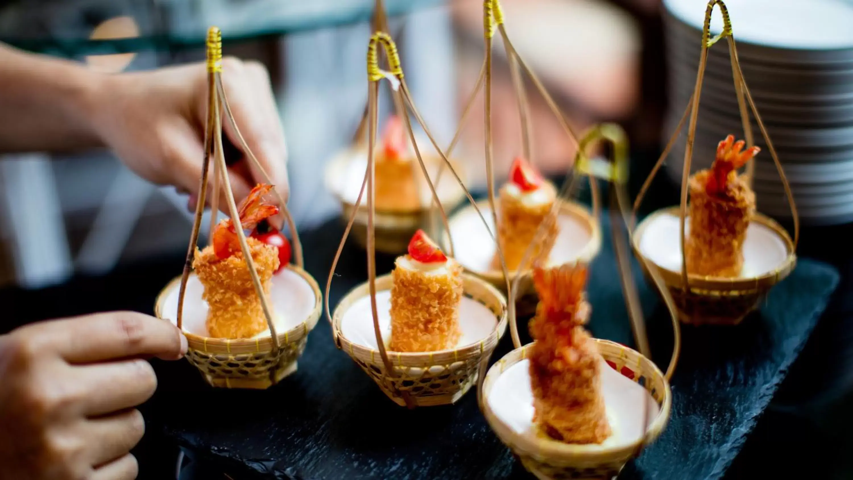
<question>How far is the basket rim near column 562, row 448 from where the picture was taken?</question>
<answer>That's 50.9 cm.</answer>
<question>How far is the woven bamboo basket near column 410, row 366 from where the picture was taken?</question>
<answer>That's 56.1 cm.</answer>
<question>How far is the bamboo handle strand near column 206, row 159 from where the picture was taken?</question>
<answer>That's 55.4 cm.</answer>
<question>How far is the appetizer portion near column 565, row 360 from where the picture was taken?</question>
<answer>That's 51.7 cm.</answer>
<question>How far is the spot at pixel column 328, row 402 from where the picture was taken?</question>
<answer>That's 61.0 cm.</answer>
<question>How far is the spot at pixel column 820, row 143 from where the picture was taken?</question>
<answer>That's 69.4 cm.</answer>
